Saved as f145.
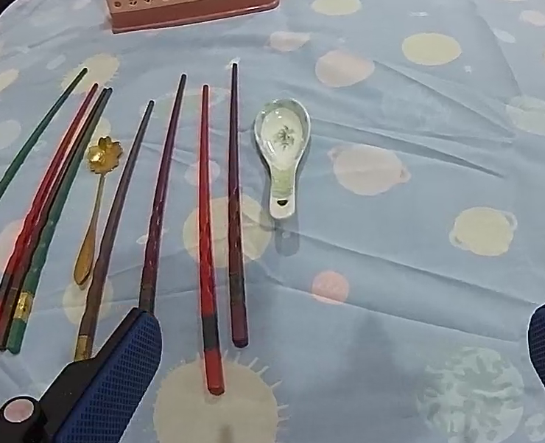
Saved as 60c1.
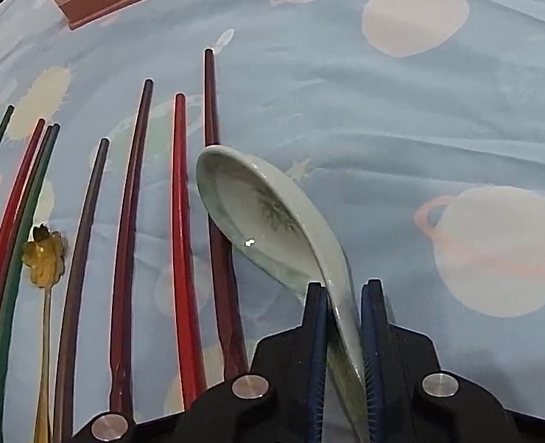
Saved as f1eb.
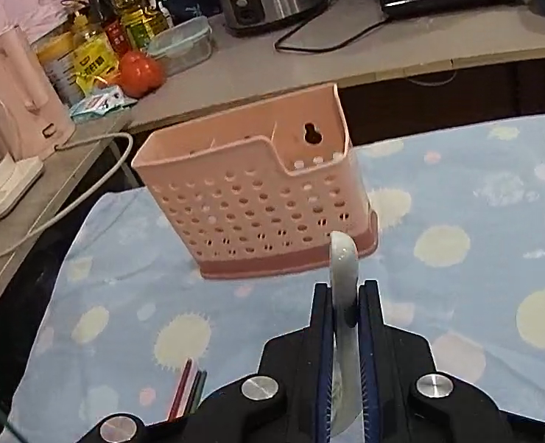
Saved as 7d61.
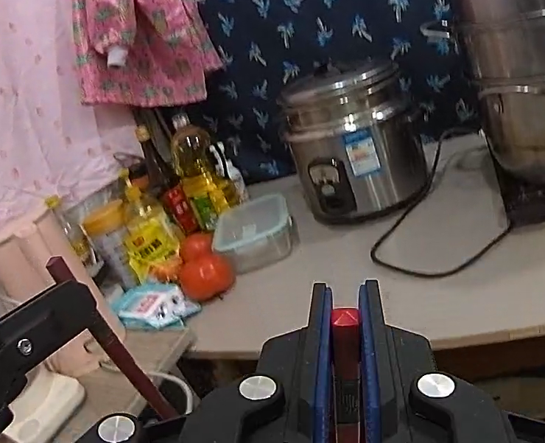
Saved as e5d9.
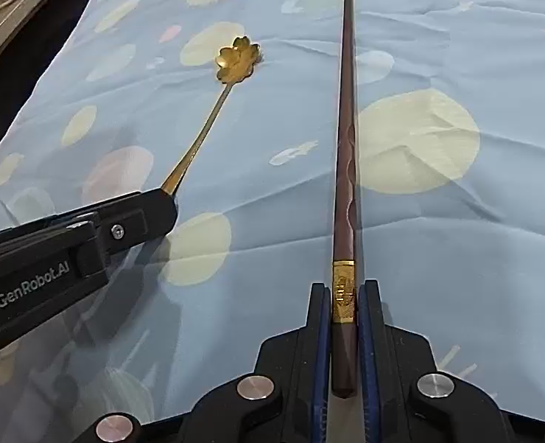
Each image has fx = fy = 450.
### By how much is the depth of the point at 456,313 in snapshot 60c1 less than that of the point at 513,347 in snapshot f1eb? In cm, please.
16.6 cm

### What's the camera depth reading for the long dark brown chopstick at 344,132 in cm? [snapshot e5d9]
16.7 cm

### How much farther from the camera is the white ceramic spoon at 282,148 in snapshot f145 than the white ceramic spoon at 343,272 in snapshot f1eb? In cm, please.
16.7 cm

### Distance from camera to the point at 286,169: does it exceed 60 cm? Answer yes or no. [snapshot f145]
no

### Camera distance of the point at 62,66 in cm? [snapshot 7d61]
95.7 cm

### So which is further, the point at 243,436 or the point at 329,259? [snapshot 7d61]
the point at 329,259

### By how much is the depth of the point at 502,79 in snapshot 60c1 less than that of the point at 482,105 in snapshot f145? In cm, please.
15.5 cm

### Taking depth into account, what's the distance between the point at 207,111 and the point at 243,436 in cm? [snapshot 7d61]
116.9 cm

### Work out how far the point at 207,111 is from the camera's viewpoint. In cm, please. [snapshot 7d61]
118.2 cm

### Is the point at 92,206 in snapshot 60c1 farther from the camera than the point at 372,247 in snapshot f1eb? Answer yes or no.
no

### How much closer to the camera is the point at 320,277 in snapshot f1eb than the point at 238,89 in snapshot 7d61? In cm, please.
69.8 cm

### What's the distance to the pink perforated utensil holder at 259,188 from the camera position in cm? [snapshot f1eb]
37.3 cm

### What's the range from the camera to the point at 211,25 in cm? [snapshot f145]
42.0 cm

